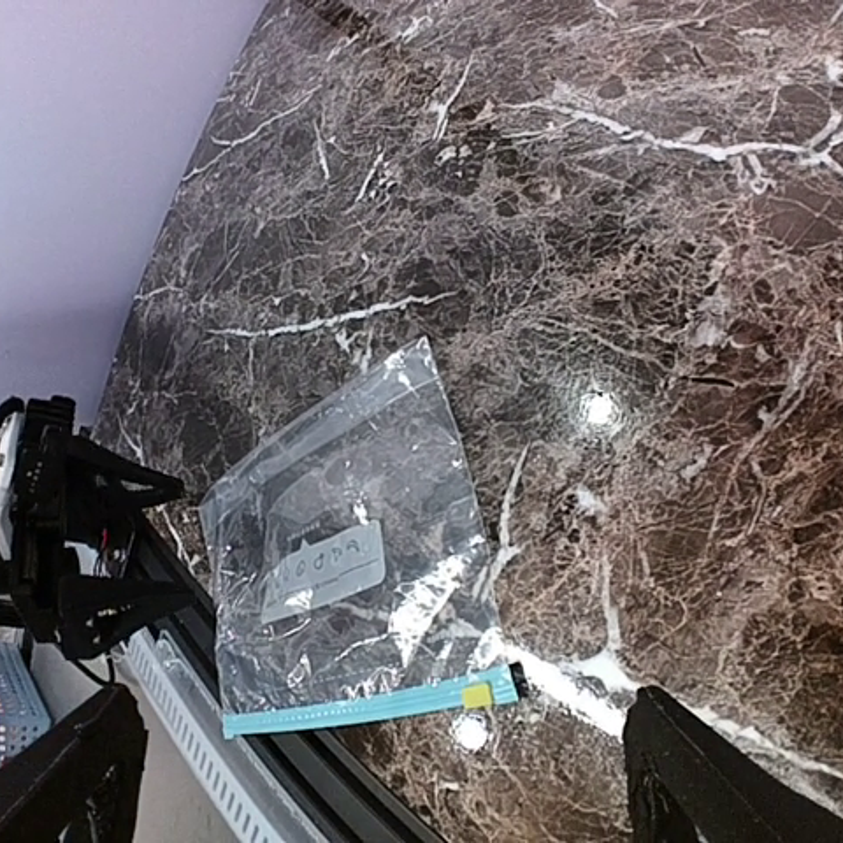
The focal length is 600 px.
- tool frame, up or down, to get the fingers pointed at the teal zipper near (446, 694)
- Shift down.
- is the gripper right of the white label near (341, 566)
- Yes.
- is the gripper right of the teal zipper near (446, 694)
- No.
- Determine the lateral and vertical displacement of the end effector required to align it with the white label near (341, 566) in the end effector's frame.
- Move 2.3 centimeters left and 11.9 centimeters down.
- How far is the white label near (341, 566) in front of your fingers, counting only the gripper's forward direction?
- About 19.1 centimeters along the axis.
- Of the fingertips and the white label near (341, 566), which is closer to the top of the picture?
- The white label near (341, 566) is closer to the top edge than the fingertips.
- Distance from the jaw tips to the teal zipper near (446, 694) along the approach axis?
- Around 11.1 centimeters forward.
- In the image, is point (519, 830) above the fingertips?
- No.
